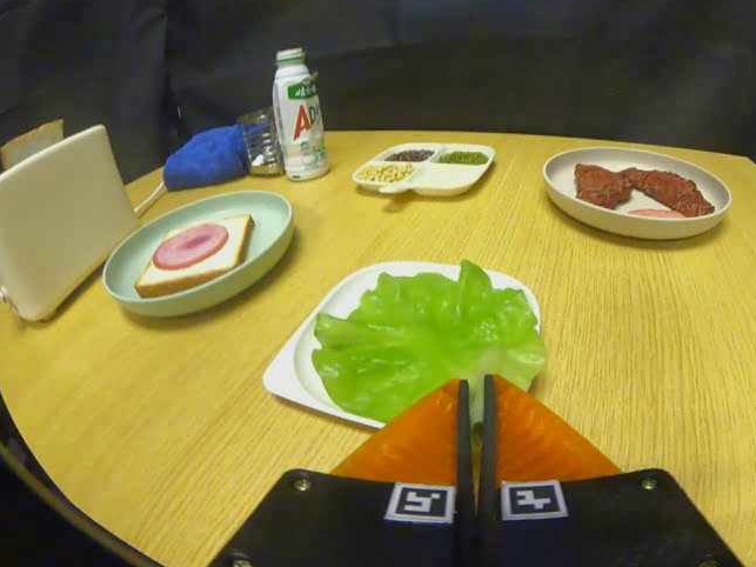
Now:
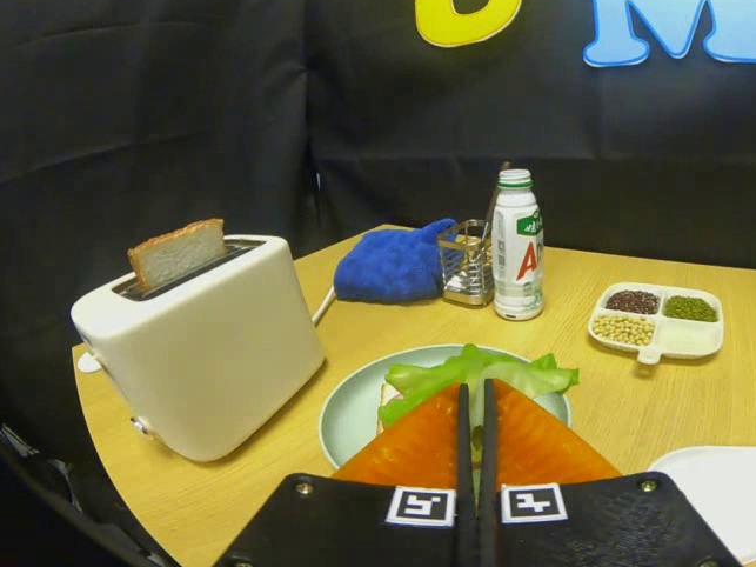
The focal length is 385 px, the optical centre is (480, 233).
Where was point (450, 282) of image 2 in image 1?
[255, 160]
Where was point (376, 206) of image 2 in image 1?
[221, 120]
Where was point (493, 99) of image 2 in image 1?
[311, 10]
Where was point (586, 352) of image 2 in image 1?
[348, 196]
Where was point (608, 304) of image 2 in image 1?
[384, 158]
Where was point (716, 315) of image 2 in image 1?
[486, 162]
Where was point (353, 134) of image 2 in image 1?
[202, 60]
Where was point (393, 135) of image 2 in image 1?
[233, 55]
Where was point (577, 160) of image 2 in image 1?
[378, 49]
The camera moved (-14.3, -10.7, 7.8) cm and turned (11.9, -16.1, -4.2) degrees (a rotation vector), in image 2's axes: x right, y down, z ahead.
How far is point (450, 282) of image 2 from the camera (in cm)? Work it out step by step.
Match in image 1: (255, 160)
Lens distortion: too large to triangulate
Depth by eye ≈ 54.4 cm
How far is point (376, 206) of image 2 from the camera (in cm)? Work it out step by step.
Match in image 1: (221, 120)
Lens distortion: too large to triangulate
Depth by eye ≈ 98.7 cm
